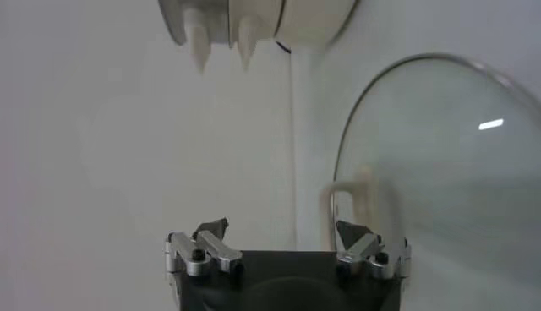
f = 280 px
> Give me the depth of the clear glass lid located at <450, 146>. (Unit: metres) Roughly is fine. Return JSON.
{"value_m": 0.19}
